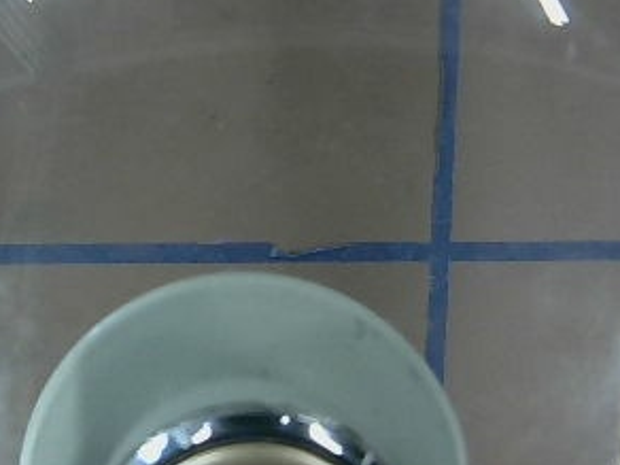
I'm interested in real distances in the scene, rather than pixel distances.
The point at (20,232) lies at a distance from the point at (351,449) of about 337 millimeters.
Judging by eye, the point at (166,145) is 462 millimeters from the camera.
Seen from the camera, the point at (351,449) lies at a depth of 143 millimeters.
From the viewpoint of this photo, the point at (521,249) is 503 millimeters away.
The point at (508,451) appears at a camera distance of 511 millimeters.
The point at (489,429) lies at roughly 512 millimeters from the camera.
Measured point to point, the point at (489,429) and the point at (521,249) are 92 millimeters apart.
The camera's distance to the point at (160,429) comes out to 144 millimeters.
